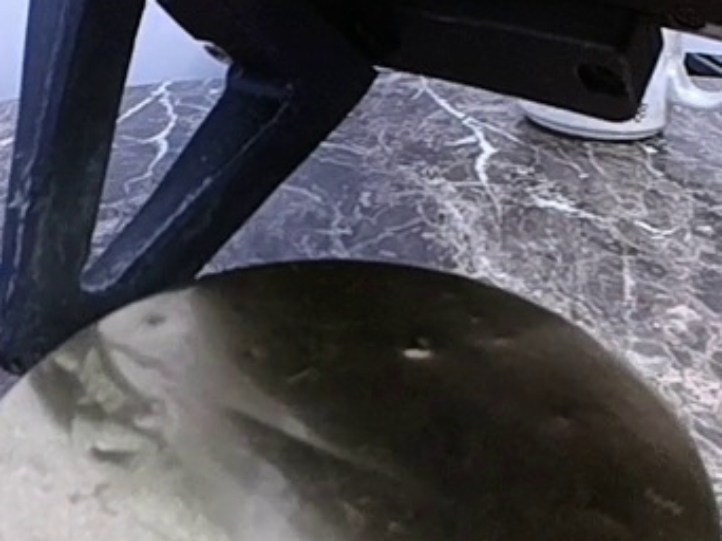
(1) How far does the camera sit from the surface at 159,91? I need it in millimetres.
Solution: roughly 462 millimetres
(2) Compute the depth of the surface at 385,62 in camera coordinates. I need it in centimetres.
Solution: roughly 12.5 centimetres
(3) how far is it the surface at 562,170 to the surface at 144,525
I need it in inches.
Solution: roughly 11.4 inches
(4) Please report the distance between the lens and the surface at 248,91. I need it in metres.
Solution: roughly 0.120 metres
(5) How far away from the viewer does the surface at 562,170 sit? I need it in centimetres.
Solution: roughly 32.1 centimetres
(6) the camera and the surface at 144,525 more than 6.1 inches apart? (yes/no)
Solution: no
